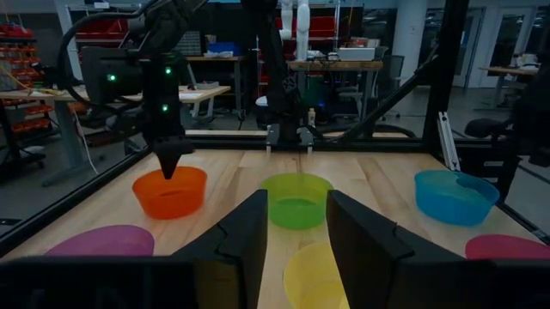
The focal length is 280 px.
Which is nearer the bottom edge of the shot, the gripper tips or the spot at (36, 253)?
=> The spot at (36, 253)
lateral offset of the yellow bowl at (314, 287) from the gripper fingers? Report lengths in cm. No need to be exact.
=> Right by 3 cm
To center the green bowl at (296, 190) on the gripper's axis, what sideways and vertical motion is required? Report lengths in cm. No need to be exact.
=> Right by 2 cm, then down by 17 cm
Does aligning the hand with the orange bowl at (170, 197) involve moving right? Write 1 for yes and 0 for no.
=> 0
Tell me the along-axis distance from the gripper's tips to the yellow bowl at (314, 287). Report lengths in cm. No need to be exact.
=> ~14 cm
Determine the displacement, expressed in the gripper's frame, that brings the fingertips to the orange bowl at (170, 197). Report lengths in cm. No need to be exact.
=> Left by 18 cm, then down by 15 cm, then forward by 29 cm
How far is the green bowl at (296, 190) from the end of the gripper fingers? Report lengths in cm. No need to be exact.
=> ~39 cm
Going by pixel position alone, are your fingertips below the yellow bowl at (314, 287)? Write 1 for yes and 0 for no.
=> 0
